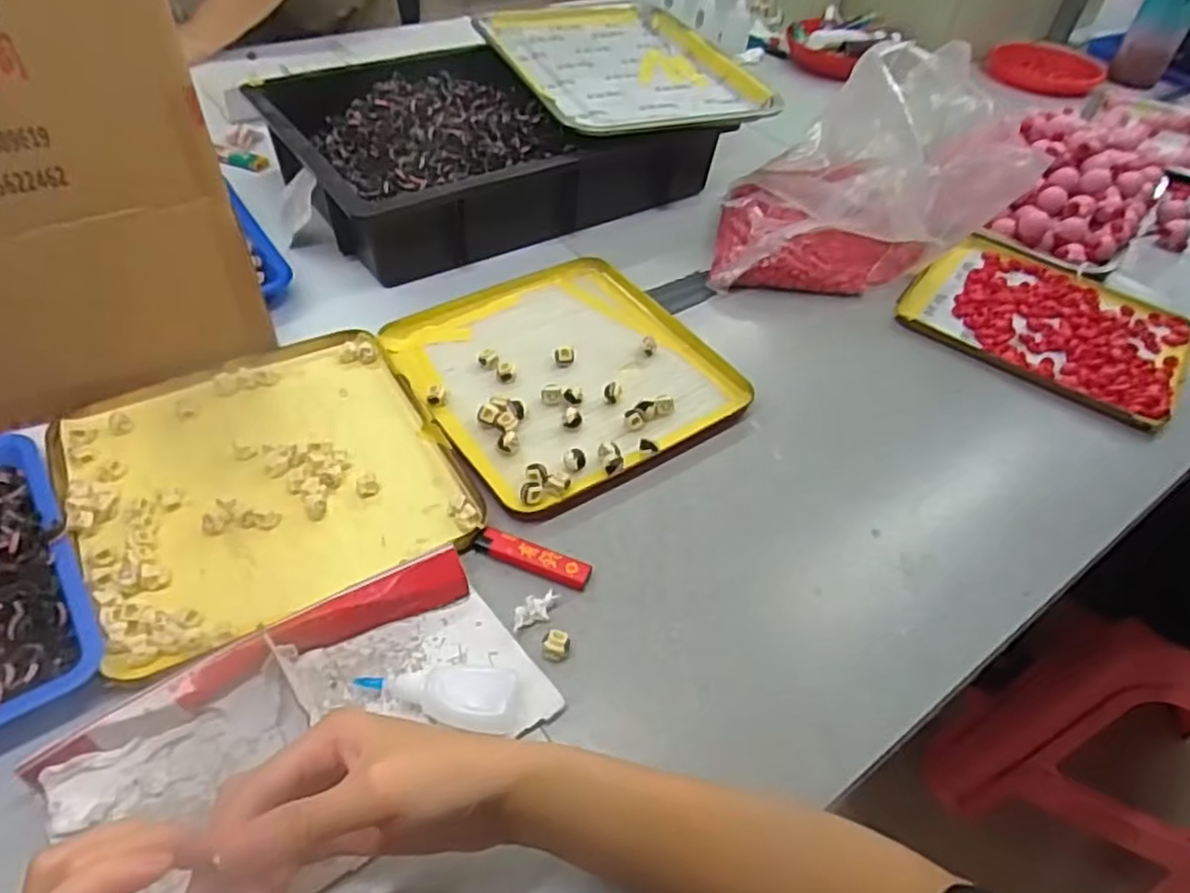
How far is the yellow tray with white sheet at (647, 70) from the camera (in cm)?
85.3
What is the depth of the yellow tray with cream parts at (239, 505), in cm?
50.9
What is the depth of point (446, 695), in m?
0.398
